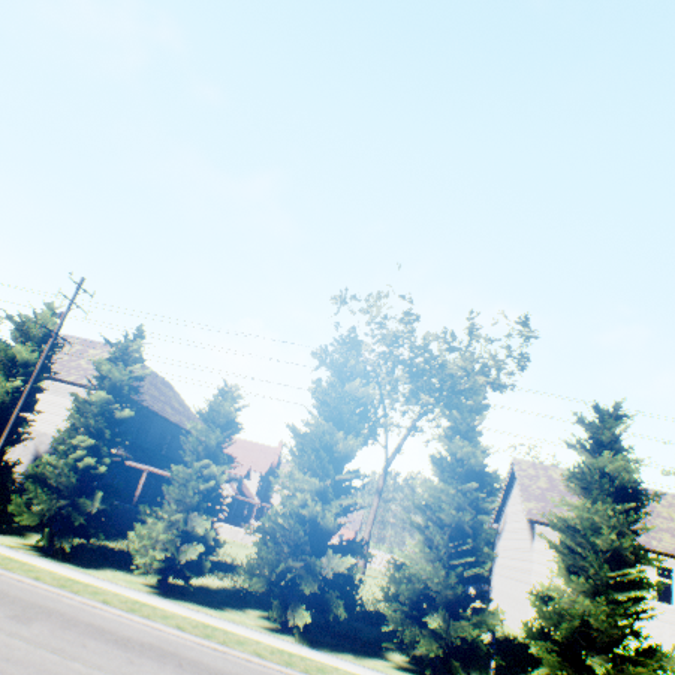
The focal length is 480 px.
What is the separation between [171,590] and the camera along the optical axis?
20.0 metres

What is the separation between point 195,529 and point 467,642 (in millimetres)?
11325

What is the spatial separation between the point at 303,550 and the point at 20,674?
36.8 feet

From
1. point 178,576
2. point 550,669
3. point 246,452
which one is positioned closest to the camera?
point 550,669

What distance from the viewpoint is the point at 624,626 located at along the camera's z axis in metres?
16.8

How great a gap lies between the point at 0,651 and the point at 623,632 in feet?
61.6

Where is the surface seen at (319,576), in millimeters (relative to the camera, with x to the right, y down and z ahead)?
(-710, 8892, 17647)

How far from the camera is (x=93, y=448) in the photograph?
2165cm

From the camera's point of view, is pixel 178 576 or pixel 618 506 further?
pixel 178 576

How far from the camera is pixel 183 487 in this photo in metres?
19.9

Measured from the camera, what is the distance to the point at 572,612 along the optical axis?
17376 mm

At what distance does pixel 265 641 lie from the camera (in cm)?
1606

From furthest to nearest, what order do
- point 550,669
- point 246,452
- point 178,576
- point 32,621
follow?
point 246,452
point 178,576
point 550,669
point 32,621

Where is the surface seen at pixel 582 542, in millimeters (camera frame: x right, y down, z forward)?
(9035, 7626, 18077)

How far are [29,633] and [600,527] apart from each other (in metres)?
18.5

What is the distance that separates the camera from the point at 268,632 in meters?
17.8

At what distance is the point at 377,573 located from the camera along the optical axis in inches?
1647

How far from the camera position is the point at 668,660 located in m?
16.6

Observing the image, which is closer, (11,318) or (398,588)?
(398,588)

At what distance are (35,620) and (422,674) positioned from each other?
13622mm

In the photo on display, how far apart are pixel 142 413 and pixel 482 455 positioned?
23339 mm

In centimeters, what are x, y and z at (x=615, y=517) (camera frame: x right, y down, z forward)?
(1005, 655, 1778)

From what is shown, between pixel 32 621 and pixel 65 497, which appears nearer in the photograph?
pixel 32 621
